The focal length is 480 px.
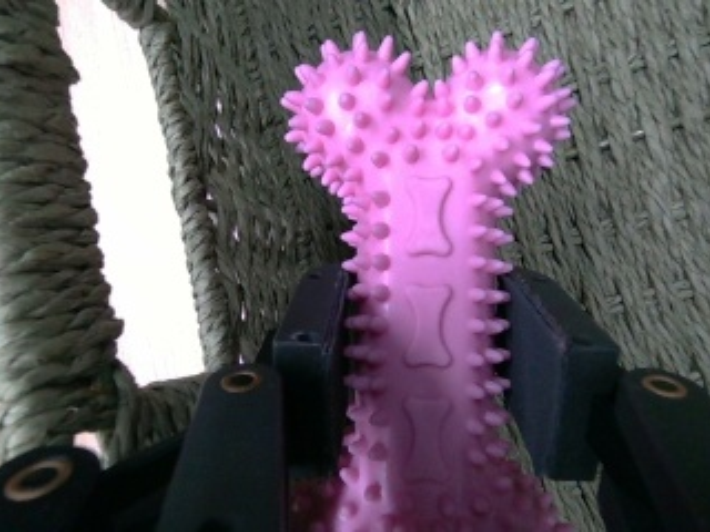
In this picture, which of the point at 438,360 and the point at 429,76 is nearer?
the point at 438,360

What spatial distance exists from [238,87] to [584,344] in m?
0.14

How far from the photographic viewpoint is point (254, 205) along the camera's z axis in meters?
0.14

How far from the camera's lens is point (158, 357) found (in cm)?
19.5

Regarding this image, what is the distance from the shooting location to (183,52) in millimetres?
123

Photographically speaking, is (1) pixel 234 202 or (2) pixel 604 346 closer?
(2) pixel 604 346

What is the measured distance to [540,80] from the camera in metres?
0.08

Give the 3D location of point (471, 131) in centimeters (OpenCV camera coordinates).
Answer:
(1.9, -2.1, 7.6)

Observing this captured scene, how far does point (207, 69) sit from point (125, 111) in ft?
0.30

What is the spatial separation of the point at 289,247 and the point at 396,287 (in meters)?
0.09

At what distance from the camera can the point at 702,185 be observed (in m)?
0.14

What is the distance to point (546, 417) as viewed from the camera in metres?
0.07

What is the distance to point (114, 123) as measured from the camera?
207mm

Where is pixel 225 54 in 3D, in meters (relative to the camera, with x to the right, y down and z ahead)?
(-0.041, -0.068, 0.155)

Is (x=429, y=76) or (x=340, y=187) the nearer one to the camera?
(x=340, y=187)

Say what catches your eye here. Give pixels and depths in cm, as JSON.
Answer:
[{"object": "pink spiked bone toy", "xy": [427, 289], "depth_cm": 7.5}]

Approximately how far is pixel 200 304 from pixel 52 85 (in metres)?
0.05

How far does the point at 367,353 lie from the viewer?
0.08 m
